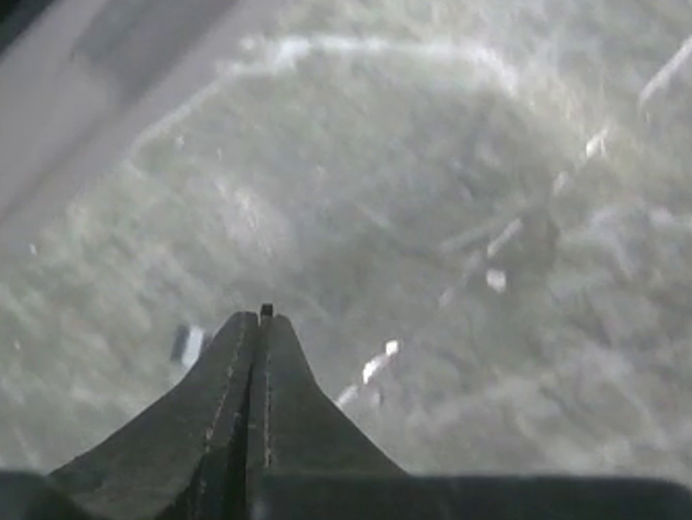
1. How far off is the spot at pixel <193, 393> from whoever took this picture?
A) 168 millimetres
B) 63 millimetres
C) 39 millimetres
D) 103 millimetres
D) 103 millimetres
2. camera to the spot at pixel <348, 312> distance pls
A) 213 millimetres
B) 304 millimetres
B) 304 millimetres
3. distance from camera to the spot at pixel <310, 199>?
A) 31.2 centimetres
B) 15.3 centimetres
A) 31.2 centimetres
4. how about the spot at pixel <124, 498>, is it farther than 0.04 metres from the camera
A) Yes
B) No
A) Yes
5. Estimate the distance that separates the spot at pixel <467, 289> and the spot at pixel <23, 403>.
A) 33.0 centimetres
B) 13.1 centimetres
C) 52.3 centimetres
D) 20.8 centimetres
D) 20.8 centimetres
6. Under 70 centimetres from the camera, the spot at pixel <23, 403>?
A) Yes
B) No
A) Yes
